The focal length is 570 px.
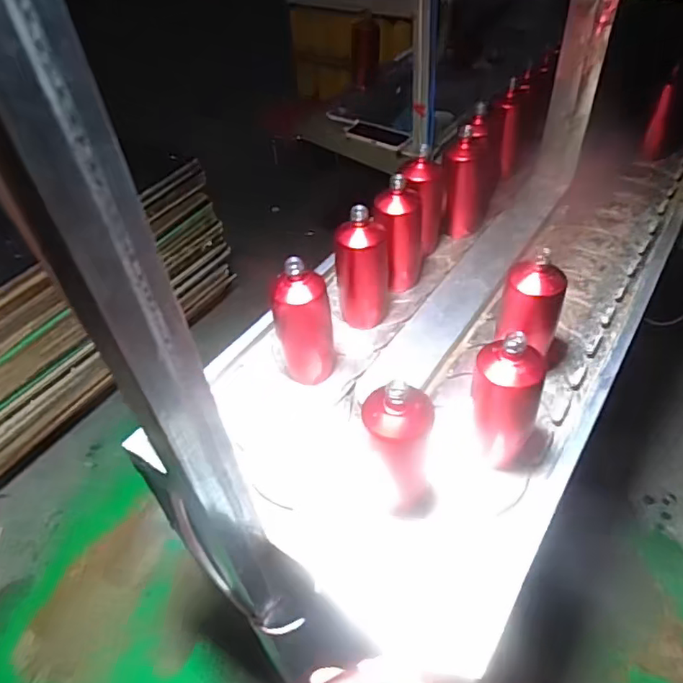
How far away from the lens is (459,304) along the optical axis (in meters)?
0.964

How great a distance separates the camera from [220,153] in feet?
7.003

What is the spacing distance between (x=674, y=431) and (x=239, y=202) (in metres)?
1.718

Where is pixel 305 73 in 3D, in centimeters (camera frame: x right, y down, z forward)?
(-14.9, -112.0, 238.2)

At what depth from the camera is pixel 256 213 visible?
233.6 cm

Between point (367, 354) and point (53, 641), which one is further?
point (53, 641)

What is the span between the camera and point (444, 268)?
1.056 m

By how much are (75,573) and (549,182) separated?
1.430 metres

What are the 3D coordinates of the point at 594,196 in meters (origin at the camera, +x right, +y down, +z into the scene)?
(0.526, -0.302, 1.182)

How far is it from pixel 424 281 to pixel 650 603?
0.877m

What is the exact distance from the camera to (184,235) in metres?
1.777

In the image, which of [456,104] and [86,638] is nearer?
[86,638]

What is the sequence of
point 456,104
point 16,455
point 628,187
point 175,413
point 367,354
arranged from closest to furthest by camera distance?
point 175,413 < point 367,354 < point 628,187 < point 16,455 < point 456,104

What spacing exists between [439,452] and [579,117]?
771mm

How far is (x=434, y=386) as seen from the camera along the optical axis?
0.862m

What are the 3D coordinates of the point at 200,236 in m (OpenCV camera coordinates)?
(-0.453, -0.337, 1.833)

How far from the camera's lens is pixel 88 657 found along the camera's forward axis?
126.6 cm

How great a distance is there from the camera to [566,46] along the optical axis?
3.483 ft

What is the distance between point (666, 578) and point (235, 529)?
119.7 centimetres

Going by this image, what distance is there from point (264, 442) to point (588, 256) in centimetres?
68.6

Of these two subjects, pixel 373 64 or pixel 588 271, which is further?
pixel 373 64

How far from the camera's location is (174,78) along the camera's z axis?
6.239 feet

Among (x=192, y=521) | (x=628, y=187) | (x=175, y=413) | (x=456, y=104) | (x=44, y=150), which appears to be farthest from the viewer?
(x=456, y=104)
